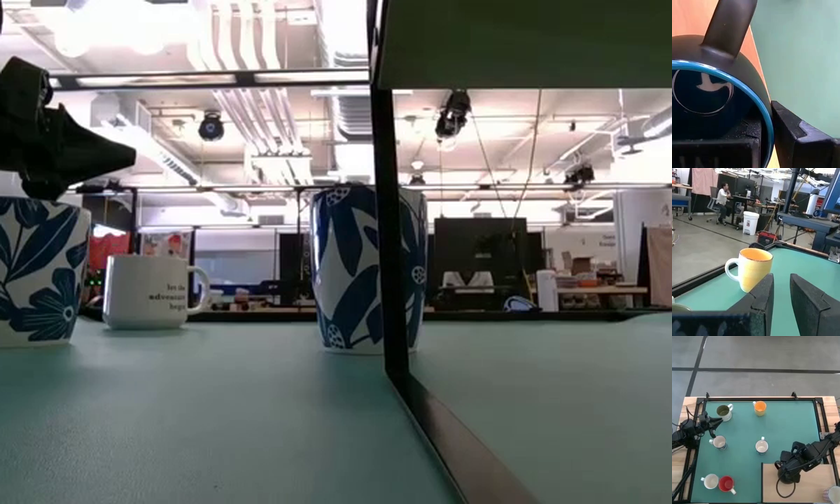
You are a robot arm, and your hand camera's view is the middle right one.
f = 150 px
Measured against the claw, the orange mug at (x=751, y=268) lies left.
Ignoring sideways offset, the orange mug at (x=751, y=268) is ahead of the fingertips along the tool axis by 0.236 meters.
